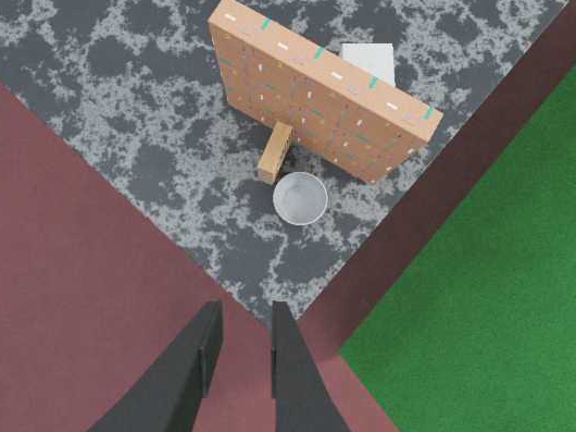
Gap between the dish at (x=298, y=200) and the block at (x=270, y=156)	7 millimeters
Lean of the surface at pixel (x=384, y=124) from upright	1°
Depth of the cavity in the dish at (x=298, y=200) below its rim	18 millimeters
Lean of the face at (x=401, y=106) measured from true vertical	90°
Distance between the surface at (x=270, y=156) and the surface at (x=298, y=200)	81 millimeters
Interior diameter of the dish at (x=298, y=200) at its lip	68 millimeters
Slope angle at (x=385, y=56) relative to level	0°
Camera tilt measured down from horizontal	81°
